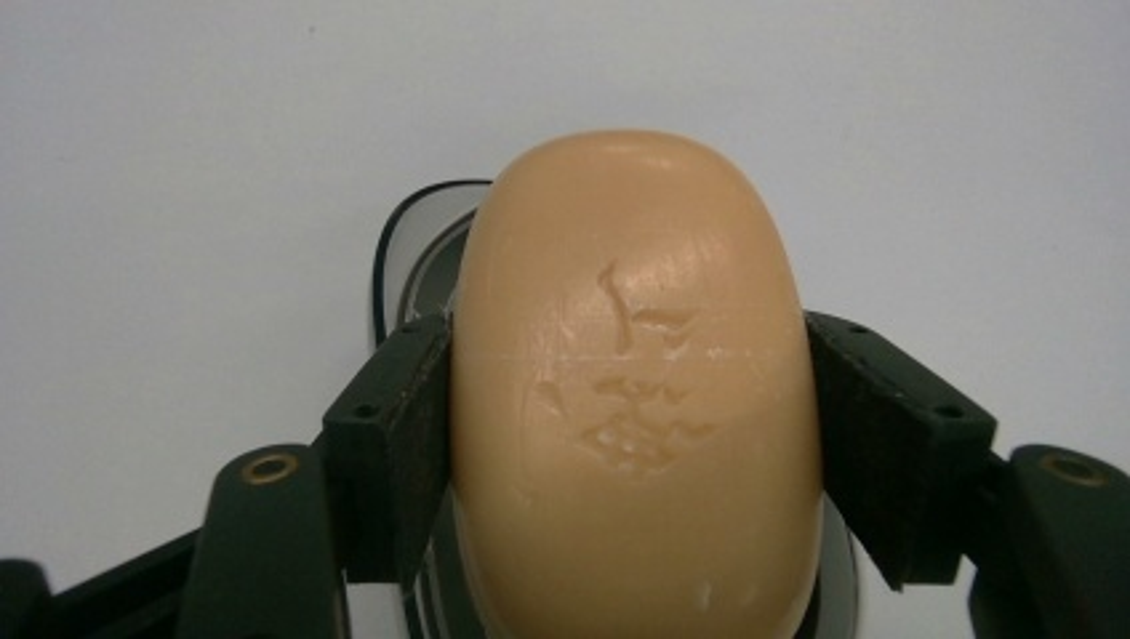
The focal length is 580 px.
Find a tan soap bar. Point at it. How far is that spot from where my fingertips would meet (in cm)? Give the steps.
Where the fingertips would meet: at (614, 358), depth ≈ 11.4 cm
Tan soap bar: at (638, 437), depth ≈ 7.4 cm
Forward = object depth − fingertip depth = 7.4 − 11.4 = -4.0 cm
Right of the fingertips ≈ 0.0 cm
Down from the fingertips ≈ 0.8 cm
Total distance = √(forward² + right² + down²) = √((-4.0)² + 0.0² + 0.8²) = 4.1 cm
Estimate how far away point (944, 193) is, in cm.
20.7
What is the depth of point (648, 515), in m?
0.07
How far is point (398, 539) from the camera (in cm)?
6.9
